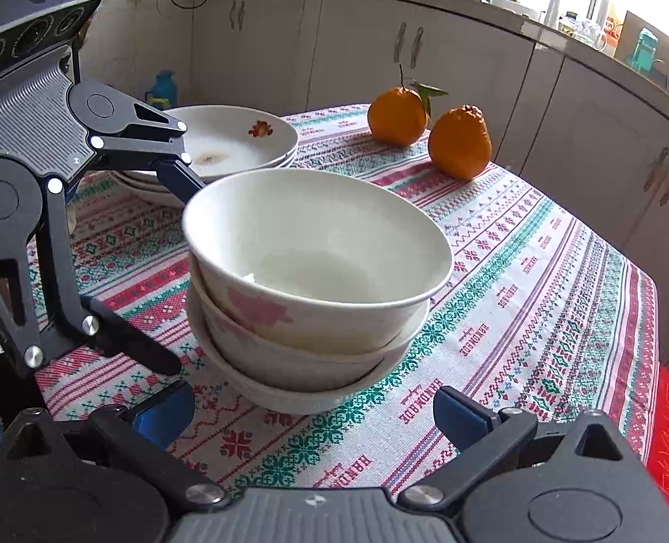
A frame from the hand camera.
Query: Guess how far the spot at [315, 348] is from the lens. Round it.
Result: I'd say 13 cm.
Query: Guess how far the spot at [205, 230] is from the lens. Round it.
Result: I'd say 14 cm.
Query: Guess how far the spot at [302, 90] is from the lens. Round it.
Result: I'd say 133 cm.
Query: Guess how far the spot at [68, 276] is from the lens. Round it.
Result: I'd say 12 cm.
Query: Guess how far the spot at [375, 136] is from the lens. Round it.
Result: I'd say 48 cm.
